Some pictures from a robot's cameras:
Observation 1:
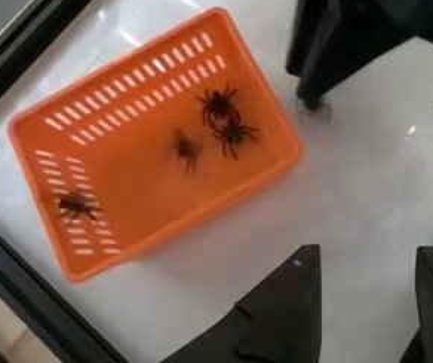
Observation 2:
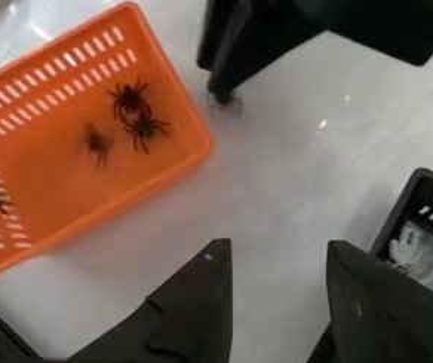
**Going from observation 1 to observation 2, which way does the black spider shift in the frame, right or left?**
Left.

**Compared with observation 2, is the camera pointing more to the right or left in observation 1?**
Left.

